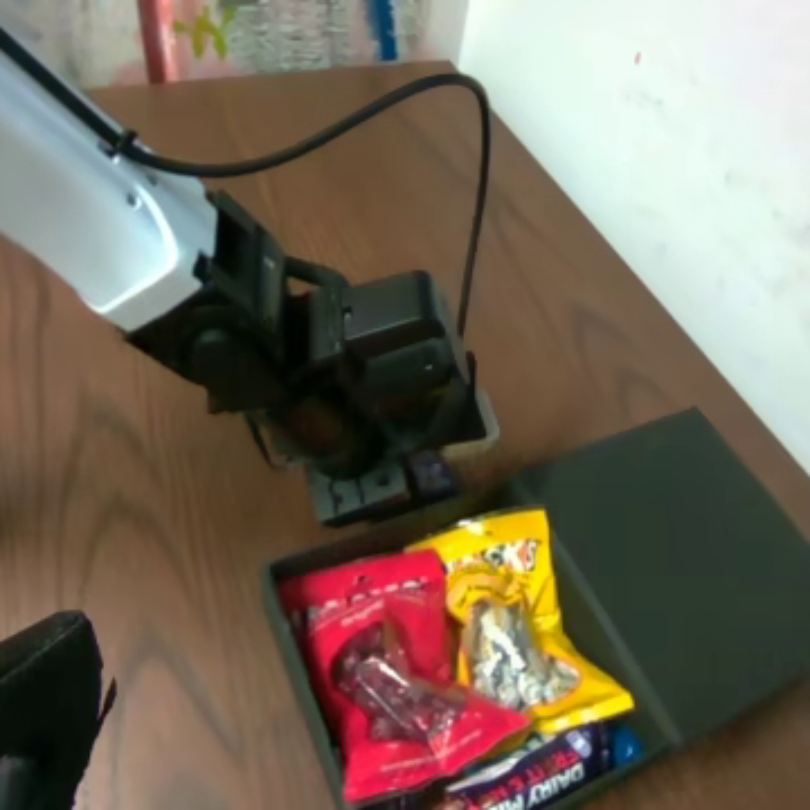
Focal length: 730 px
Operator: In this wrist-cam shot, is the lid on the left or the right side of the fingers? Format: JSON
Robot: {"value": "right"}
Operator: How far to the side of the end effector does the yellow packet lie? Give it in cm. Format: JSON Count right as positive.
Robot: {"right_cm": 4.7}
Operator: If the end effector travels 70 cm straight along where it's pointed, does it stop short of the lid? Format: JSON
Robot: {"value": false}
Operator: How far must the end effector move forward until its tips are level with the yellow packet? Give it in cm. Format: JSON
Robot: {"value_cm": 27.0}
